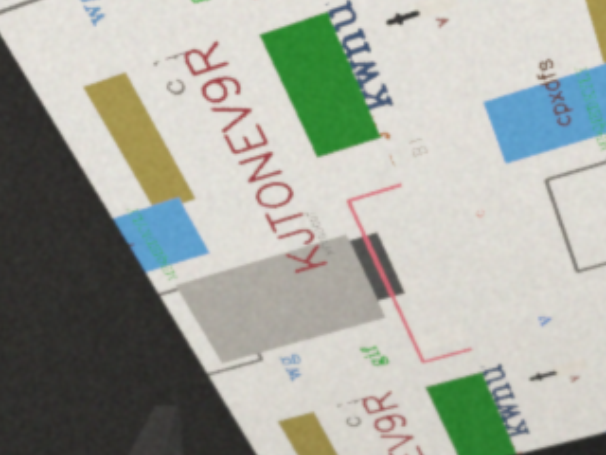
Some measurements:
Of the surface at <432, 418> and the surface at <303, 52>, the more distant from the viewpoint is the surface at <432, 418>.
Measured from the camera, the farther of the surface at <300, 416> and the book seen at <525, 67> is the surface at <300, 416>.
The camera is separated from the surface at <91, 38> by 16 centimeters.
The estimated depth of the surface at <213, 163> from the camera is 17 centimeters.
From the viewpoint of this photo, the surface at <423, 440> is 21 centimeters away.
